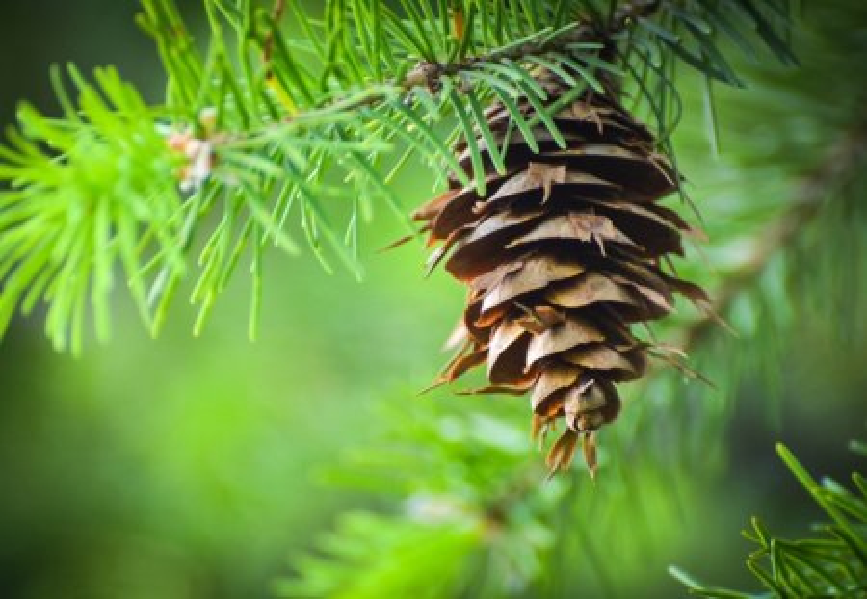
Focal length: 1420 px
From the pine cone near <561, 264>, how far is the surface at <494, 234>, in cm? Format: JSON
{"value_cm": 1.3}
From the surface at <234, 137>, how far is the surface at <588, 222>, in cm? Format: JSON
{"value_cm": 6.1}
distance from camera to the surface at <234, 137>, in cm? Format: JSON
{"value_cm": 23.3}
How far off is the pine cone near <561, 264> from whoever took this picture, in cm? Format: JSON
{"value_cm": 24.2}
